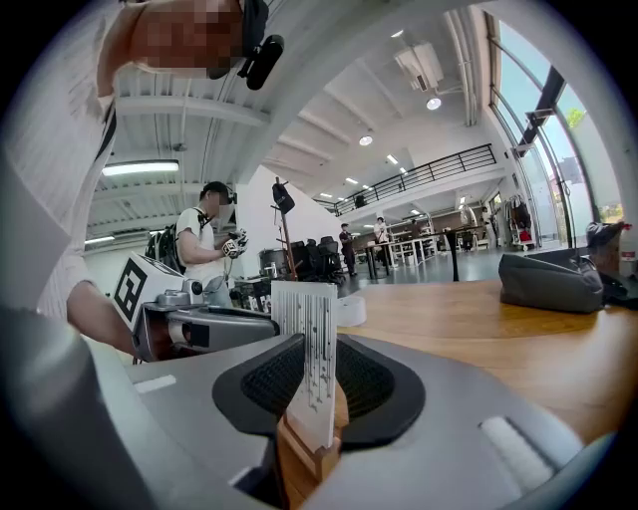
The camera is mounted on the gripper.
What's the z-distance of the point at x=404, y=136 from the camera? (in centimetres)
388.9 cm.
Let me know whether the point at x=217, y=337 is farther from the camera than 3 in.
Yep.
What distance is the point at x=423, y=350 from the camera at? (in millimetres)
234 mm.
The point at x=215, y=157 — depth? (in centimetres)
190.6 cm.
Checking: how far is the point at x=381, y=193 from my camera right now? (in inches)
222.3 in.
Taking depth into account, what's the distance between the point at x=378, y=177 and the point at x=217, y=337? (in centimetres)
681.6 cm.
